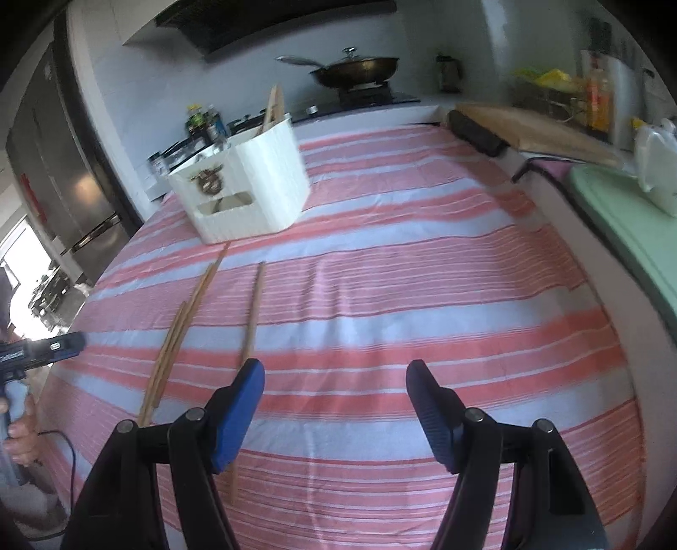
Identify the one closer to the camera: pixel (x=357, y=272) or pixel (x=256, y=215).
Pixel (x=357, y=272) is closest.
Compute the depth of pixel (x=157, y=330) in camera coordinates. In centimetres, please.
I'd estimate 25.3 centimeters.
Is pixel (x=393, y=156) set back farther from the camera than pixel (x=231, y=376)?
Yes.
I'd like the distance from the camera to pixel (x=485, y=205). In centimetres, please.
It's roughly 24.2 centimeters from the lens.
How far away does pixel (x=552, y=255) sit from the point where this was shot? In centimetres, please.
Roughly 17.3 centimeters.
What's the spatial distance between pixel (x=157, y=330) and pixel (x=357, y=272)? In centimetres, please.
I'd say 23.9 centimeters.
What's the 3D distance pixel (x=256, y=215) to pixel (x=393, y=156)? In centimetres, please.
Somewhere around 27.2 centimeters.
